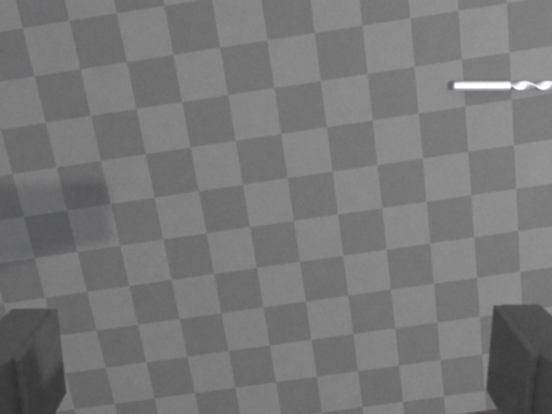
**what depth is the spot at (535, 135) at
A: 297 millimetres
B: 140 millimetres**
A: 297 millimetres

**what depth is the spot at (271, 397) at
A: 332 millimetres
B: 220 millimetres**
A: 332 millimetres

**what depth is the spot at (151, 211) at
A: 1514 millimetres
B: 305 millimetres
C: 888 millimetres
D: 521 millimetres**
B: 305 millimetres

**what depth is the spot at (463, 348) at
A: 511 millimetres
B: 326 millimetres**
B: 326 millimetres

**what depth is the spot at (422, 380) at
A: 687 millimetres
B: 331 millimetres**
B: 331 millimetres

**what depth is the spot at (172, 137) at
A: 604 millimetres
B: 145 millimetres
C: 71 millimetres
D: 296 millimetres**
D: 296 millimetres

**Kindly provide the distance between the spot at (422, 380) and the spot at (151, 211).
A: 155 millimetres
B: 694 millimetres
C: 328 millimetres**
A: 155 millimetres

